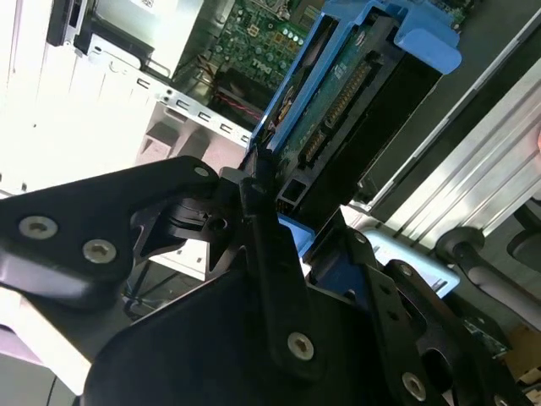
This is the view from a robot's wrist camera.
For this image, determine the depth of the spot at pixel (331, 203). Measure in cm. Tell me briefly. The camera is 12.4 cm from the spot at pixel (331, 203).
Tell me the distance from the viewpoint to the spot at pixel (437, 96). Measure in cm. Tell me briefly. That's 34.3 cm.
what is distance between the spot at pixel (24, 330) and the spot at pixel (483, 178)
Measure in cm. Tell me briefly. Estimated: 60.0 cm.
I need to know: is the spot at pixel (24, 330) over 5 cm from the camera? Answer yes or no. Yes.
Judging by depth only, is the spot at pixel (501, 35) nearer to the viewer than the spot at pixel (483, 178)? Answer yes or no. Yes.
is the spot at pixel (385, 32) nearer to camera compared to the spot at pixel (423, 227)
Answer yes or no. Yes.
